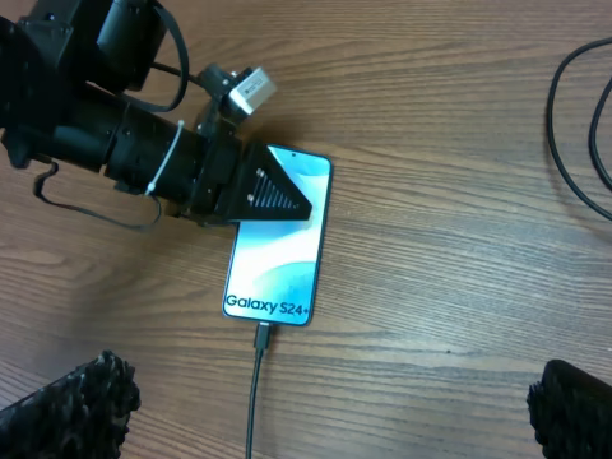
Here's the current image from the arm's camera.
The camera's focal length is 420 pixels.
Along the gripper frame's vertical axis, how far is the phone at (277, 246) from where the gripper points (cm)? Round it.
10 cm down
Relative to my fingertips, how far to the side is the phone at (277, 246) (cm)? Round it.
6 cm to the left
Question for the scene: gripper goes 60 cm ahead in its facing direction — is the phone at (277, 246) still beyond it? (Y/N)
N
